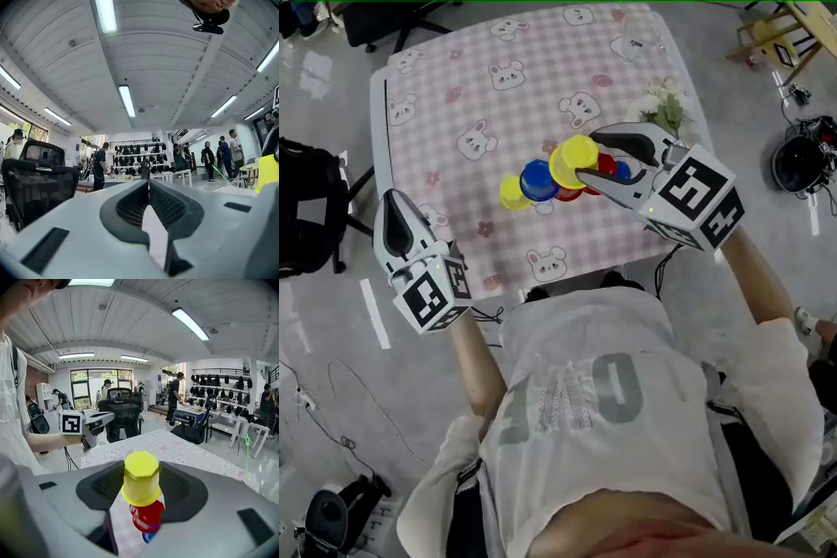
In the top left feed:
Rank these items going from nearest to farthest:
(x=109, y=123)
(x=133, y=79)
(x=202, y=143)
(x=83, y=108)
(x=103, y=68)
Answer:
(x=103, y=68), (x=133, y=79), (x=83, y=108), (x=109, y=123), (x=202, y=143)

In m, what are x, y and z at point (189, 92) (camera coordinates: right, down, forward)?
(1.343, -1.306, 1.911)

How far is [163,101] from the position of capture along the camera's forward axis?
8.024ft

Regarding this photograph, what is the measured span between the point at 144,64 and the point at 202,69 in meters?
1.235

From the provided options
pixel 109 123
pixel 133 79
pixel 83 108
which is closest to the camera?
pixel 133 79

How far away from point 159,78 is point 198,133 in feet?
13.018

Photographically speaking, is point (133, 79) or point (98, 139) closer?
point (133, 79)

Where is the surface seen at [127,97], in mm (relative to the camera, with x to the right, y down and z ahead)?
(-293, -967, 1813)

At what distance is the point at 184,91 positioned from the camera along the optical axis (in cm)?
200.8

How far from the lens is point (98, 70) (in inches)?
55.88

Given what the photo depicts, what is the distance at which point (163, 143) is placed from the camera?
10.289 feet

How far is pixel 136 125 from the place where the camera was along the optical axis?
3.955 meters

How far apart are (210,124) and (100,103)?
17.133 ft

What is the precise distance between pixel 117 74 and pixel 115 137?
12.273 ft

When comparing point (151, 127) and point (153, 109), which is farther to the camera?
point (151, 127)

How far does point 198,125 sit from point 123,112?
3778mm

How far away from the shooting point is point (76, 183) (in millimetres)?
518

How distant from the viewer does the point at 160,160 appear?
2991 millimetres

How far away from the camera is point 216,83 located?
151.3cm

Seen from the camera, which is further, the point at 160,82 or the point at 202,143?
the point at 202,143

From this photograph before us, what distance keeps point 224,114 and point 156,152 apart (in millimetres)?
3798

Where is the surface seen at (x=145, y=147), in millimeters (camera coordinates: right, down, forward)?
(226, 315, 3137)

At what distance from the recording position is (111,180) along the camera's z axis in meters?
2.018
